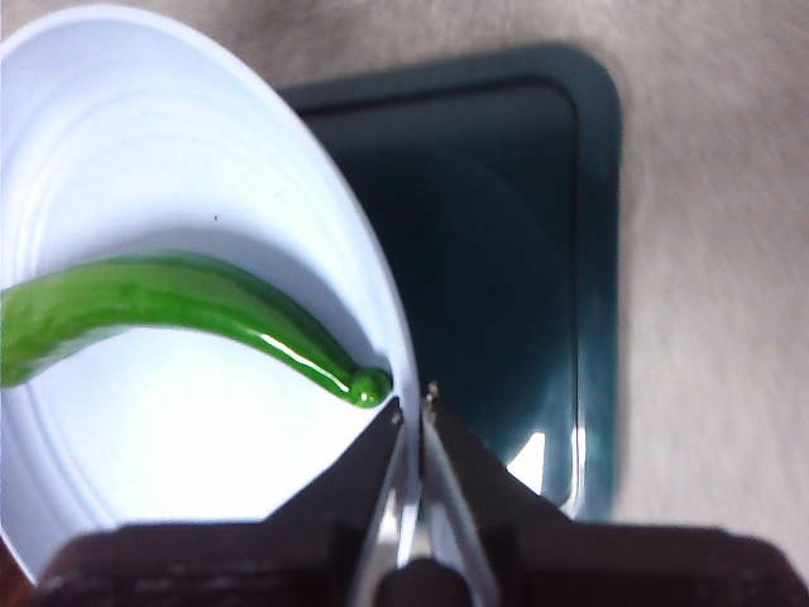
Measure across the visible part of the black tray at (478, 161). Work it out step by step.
Physical size ≈ 13.7 cm
Edges: (444, 62), (512, 456)
Size in pixels = √((512 − 444)² + (456 − 62)²) = 400 px
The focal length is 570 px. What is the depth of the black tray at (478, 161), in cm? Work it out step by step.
Depth = focal length × physical size / size in pixels = 570 × 13.7 / 400 = 19.5 cm
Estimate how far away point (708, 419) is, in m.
0.175
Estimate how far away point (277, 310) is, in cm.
15.4
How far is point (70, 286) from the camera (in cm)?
17.0
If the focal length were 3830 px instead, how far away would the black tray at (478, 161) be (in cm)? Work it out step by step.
Depth = focal length × physical size / size in pixels = 3830 × 13.7 / 400 = 131.2 cm
